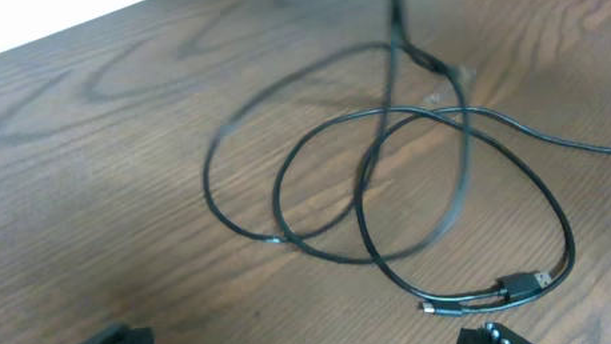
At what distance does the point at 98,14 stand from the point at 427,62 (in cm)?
35.8

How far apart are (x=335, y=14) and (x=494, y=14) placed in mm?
199

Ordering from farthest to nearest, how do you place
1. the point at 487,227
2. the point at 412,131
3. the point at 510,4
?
the point at 510,4
the point at 412,131
the point at 487,227

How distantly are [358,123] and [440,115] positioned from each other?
0.084m

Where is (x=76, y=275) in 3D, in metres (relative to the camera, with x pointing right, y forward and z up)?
(-0.161, 0.301, -0.073)

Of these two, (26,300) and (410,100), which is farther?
(410,100)

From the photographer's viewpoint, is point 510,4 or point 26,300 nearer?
point 26,300

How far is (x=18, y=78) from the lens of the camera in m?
0.411

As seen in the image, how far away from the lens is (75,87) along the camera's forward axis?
410 millimetres

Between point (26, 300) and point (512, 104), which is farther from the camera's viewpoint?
point (512, 104)

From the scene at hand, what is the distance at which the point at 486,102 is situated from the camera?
0.441m

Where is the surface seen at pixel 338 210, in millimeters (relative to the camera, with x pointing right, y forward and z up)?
(26, 350, -31)

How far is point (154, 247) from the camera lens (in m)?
0.318

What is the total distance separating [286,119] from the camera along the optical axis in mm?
405

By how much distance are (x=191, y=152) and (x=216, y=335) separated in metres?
0.159

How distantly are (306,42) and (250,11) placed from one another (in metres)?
0.081

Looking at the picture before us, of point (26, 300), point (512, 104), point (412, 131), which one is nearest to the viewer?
point (26, 300)

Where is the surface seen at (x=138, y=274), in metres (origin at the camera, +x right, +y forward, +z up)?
(-0.119, 0.305, -0.073)

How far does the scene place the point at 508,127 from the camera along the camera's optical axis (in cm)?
42.1

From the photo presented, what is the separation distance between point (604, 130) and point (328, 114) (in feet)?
0.912

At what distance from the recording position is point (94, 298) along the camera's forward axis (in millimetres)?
292

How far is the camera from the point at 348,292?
308 millimetres

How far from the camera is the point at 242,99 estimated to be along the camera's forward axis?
41.6 centimetres
